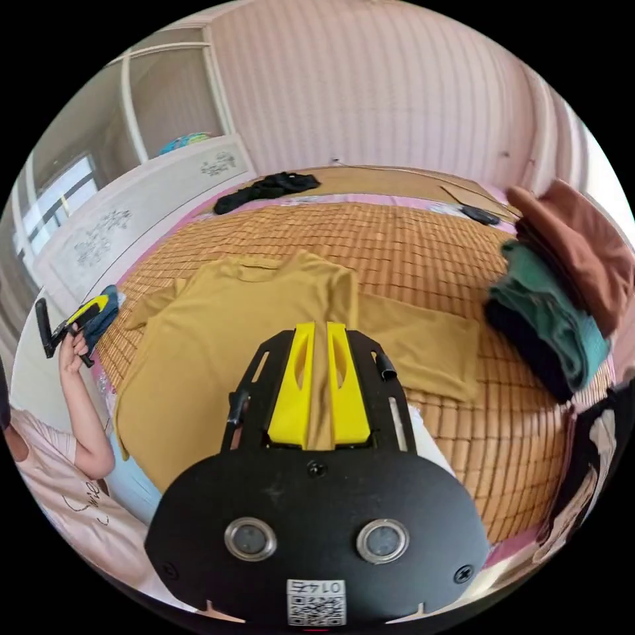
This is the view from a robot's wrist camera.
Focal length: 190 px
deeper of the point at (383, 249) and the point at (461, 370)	the point at (383, 249)
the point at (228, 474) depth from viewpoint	4.0 centimeters
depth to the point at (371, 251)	41.0 centimeters
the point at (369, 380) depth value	7.8 centimeters
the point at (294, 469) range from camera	4.3 centimeters
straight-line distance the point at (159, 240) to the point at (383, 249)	134.3 centimeters
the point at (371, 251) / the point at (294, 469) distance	44.4 centimeters
